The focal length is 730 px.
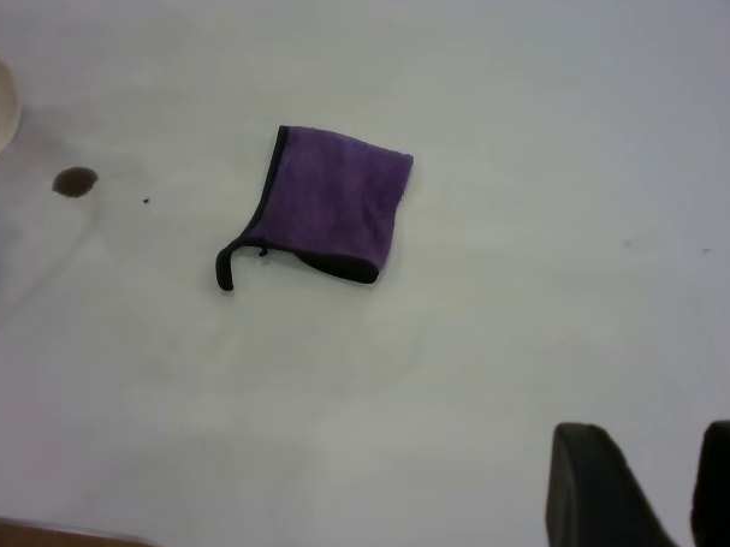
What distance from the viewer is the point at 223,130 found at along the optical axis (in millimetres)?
612

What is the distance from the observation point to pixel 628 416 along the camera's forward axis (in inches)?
19.56

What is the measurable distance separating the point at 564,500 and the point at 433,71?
0.600 metres

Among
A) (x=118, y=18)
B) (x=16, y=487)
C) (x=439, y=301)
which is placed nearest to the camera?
(x=16, y=487)

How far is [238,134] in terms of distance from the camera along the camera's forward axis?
61.1 centimetres

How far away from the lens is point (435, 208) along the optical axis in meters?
0.580

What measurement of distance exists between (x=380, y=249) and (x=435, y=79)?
19.3 centimetres

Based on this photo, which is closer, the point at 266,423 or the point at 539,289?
the point at 266,423

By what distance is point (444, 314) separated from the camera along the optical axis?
53.1 cm

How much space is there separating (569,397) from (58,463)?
337 millimetres

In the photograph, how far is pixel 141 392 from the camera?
0.492 metres

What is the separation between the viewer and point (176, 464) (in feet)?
1.535

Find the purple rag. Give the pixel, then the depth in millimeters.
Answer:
(334, 201), 569 millimeters

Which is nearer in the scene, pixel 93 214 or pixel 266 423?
pixel 266 423

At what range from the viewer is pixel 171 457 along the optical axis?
471mm

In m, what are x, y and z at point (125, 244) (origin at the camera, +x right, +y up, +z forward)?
(-0.180, 0.022, 0.551)

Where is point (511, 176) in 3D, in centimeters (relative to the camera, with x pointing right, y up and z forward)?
(12.0, 8.0, 60.0)
